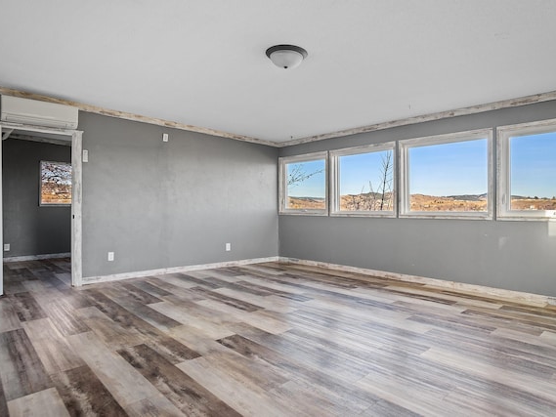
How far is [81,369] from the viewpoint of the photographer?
2388 mm

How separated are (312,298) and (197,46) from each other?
2978 millimetres

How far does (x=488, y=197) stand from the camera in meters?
4.60

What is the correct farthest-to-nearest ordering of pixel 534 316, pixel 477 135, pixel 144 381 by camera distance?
pixel 477 135 → pixel 534 316 → pixel 144 381

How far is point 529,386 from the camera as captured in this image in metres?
2.15

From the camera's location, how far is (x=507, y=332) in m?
3.09

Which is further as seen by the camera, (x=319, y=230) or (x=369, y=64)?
(x=319, y=230)

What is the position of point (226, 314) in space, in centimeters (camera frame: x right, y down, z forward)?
(-52, 108, 360)

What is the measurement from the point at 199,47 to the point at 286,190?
4553 millimetres

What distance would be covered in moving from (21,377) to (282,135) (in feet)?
17.5

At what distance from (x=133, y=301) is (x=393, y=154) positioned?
169 inches

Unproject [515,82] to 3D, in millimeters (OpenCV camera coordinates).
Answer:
(2537, -1346, 3740)

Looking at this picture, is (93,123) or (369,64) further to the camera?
(93,123)

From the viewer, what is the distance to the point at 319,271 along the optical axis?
6.17 meters

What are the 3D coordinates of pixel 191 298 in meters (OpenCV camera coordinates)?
(-1.04, 1.08, 4.25)

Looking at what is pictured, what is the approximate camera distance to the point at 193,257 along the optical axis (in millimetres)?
6136

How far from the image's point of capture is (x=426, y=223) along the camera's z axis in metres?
5.16

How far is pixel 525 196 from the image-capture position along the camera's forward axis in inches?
171

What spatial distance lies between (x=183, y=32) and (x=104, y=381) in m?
2.56

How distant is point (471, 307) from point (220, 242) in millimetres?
4161

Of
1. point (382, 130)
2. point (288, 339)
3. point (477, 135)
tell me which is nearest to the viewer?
point (288, 339)

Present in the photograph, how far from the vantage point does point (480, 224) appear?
15.2 ft

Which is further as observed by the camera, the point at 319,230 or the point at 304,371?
the point at 319,230
